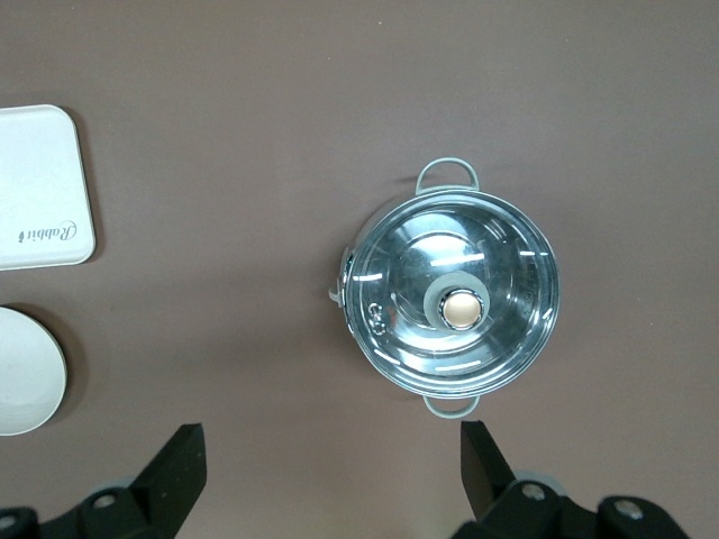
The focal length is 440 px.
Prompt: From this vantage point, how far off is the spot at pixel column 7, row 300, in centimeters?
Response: Roughly 63.9 centimeters from the viewpoint.

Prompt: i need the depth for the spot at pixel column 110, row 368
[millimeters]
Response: That's 653 millimeters.

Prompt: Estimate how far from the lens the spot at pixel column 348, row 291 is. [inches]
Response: Roughly 20.5 inches from the viewpoint.

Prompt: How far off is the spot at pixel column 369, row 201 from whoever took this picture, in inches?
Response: Maybe 24.0 inches.

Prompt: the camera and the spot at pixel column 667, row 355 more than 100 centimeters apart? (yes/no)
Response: no

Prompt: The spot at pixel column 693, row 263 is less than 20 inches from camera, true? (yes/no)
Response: no

